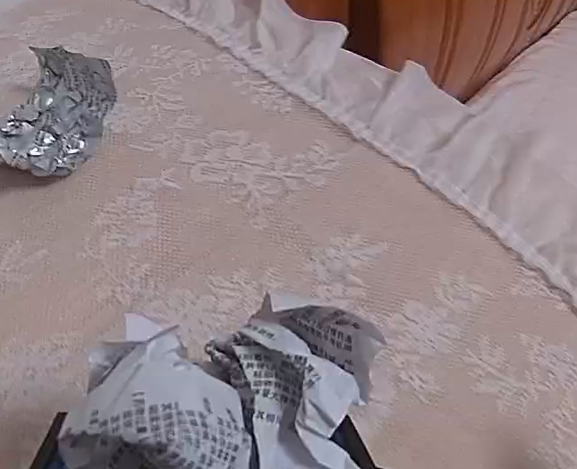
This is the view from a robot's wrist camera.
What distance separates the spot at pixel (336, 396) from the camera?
9.7 cm
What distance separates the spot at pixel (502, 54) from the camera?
92.9 cm
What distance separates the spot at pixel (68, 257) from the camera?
24.4 cm
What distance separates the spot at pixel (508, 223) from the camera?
29.2 cm
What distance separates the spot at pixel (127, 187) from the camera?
27.6 cm
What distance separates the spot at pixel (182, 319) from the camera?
23.2 cm
